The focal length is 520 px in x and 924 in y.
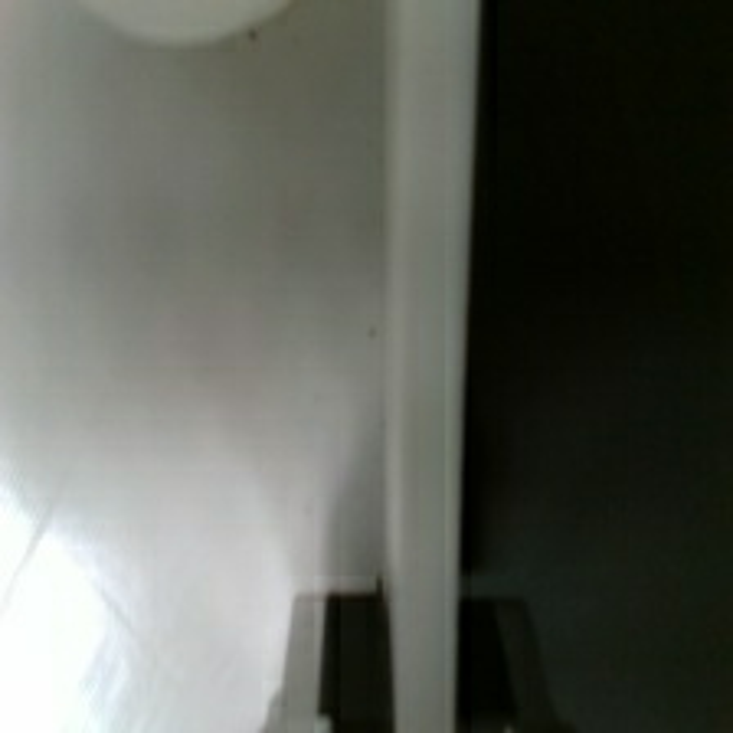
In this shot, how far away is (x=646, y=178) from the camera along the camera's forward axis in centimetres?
8.2

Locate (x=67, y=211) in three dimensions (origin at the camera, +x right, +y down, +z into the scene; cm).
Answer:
(-3.8, -1.1, 6.5)

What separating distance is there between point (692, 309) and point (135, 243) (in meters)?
0.086

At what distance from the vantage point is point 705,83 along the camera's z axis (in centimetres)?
8.0

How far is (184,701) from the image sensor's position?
3.10 inches

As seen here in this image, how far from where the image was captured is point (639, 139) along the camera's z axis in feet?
0.265

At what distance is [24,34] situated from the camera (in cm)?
6.2

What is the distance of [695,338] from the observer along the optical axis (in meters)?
0.087

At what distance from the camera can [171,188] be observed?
2.57 inches

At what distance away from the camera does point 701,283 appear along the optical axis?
86mm

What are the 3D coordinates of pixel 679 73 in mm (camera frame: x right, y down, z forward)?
(47, -25, 79)

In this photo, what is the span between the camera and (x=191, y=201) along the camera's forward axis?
0.066 m

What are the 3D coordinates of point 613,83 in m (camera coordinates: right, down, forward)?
(0.037, -0.024, 0.079)
